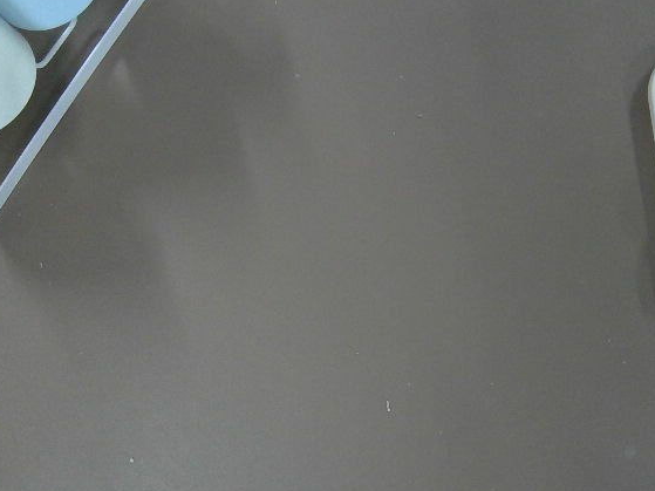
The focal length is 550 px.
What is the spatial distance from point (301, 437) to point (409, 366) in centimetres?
9.2

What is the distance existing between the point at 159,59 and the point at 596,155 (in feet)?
1.022

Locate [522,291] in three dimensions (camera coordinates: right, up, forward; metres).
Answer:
(0.137, -0.032, 0.382)

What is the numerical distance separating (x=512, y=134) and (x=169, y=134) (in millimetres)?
239

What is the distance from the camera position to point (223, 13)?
1.237 ft

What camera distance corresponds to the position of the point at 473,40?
376 mm

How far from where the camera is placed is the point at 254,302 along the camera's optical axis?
0.384 m

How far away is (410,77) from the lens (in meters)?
0.377

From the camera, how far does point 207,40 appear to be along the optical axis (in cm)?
37.8

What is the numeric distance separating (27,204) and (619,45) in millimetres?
427

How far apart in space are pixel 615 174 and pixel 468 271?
0.124 metres

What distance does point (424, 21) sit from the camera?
376 millimetres

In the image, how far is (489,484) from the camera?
0.387m

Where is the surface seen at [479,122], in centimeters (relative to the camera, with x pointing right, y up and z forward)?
(10.6, 8.6, 37.8)

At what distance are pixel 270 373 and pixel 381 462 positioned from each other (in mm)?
101

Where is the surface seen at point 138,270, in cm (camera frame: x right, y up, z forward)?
(-13.2, -1.7, 38.4)

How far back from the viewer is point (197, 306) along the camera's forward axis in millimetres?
384

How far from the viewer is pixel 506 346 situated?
1.258 ft
